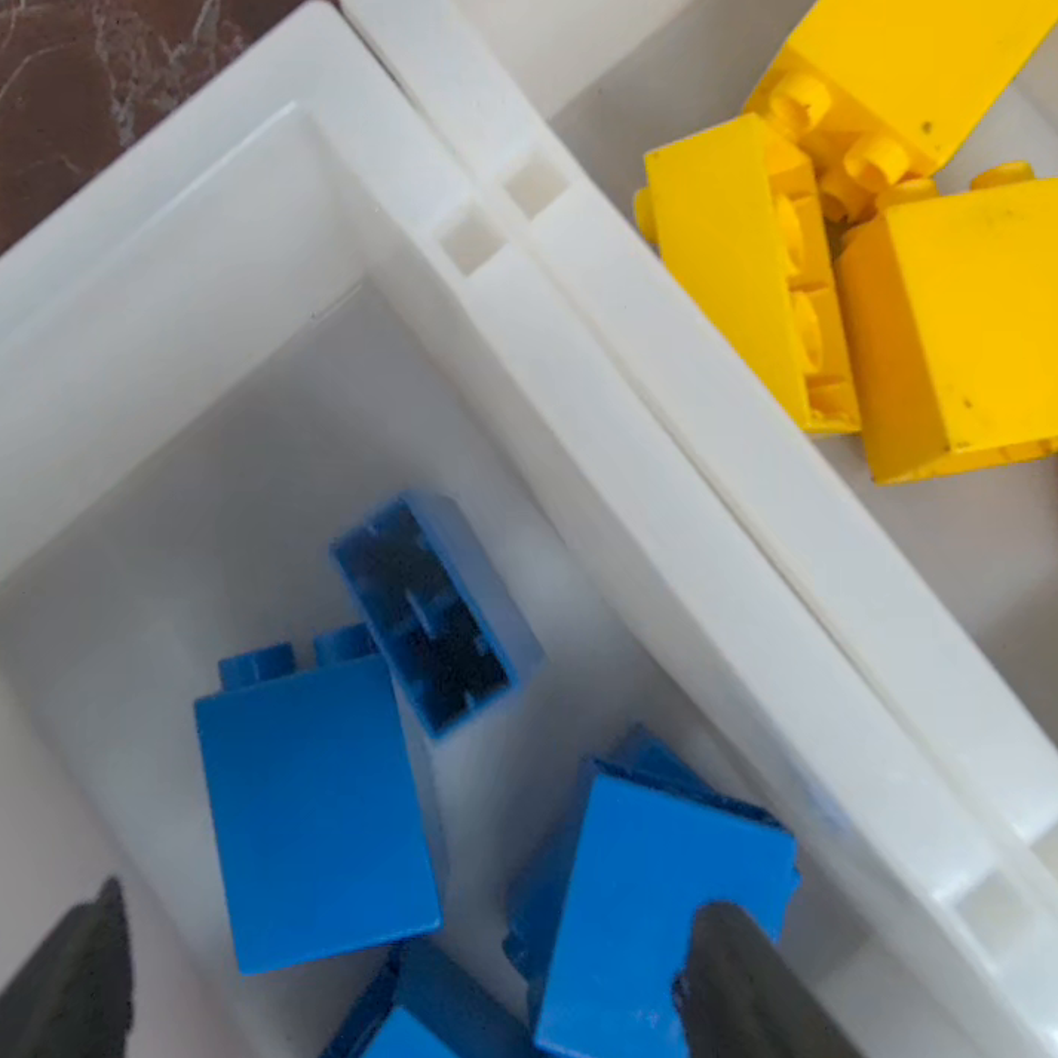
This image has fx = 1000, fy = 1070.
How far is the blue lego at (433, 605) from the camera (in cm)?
14.9
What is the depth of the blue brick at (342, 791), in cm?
15.5
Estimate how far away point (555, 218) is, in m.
0.12
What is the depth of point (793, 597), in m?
0.11
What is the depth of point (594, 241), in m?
0.12
